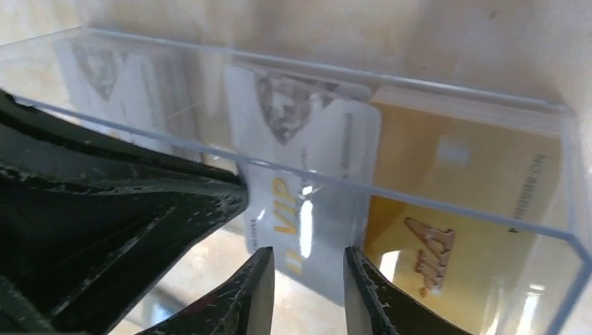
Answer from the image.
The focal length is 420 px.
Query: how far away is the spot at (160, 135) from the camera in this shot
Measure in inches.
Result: 6.9 inches.
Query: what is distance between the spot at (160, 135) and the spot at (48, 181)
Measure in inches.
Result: 3.2 inches.
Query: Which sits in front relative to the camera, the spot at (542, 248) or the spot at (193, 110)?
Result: The spot at (542, 248).
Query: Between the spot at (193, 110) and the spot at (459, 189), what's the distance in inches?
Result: 4.5 inches.
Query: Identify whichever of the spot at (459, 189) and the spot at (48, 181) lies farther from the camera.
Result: The spot at (459, 189).
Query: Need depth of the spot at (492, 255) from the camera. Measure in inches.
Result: 4.8 inches.
